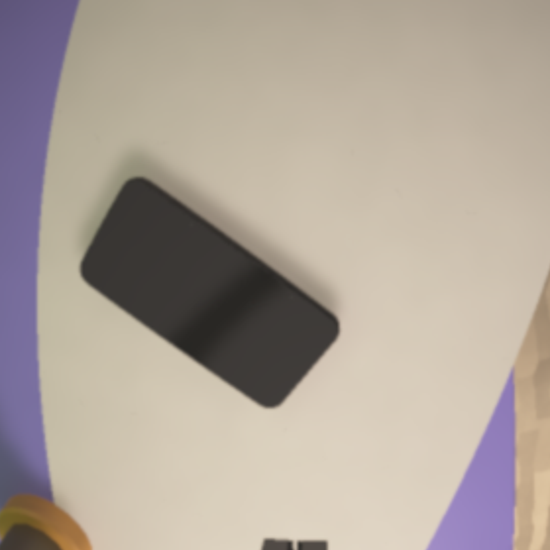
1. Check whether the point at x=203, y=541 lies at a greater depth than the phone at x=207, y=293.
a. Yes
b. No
a
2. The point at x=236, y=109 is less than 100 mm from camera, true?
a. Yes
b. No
b
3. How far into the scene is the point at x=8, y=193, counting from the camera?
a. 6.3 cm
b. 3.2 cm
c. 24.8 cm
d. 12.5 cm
c
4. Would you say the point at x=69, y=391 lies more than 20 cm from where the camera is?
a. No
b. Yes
b
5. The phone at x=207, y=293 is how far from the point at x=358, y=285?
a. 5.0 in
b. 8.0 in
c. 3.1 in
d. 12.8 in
c
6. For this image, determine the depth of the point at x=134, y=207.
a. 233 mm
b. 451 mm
a
